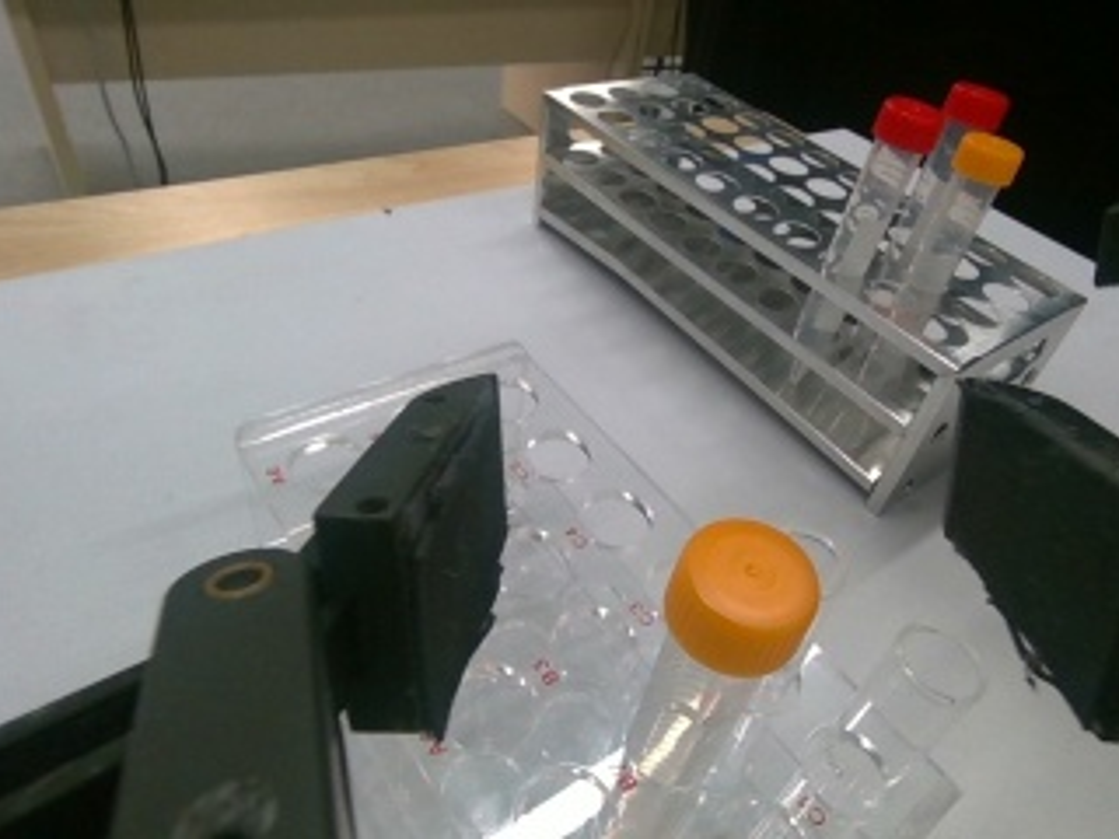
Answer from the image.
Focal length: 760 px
What's the z-distance of the orange cap at (746,585) from the camera?
Approximately 10.5 cm.
What's the z-distance of the metal rack from the camera?
Approximately 31.4 cm.
Check whether the width of the orange cap at (746,585) is under 0.84 cm.
no
